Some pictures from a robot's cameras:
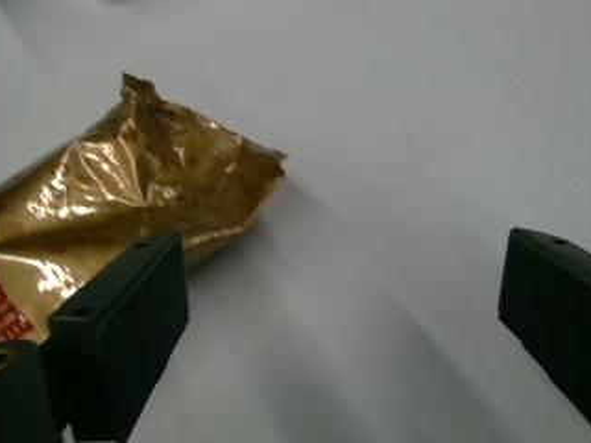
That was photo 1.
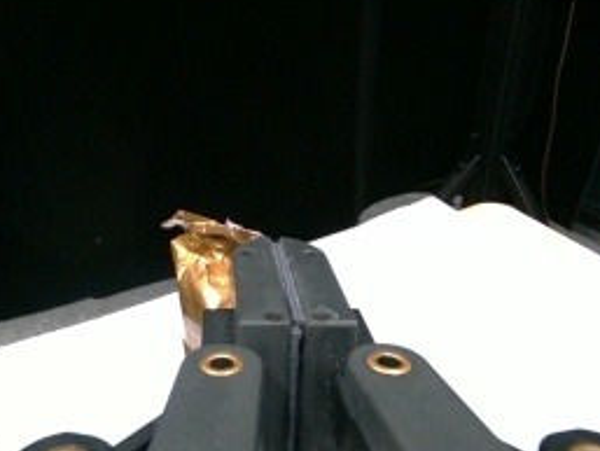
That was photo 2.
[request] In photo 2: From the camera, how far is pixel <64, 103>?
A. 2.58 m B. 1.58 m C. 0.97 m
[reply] C. 0.97 m
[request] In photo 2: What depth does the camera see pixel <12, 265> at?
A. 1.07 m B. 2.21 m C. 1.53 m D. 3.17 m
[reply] A. 1.07 m
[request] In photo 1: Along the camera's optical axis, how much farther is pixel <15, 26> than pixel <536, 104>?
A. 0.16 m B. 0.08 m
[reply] B. 0.08 m
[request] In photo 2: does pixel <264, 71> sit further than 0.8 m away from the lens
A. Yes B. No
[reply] A. Yes
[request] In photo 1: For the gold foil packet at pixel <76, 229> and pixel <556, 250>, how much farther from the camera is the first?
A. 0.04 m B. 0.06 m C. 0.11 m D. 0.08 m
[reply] B. 0.06 m
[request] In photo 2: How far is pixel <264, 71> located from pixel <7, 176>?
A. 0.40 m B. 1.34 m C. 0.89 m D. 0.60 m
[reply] D. 0.60 m
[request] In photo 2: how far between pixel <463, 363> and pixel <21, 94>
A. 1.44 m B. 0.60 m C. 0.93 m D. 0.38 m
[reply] C. 0.93 m
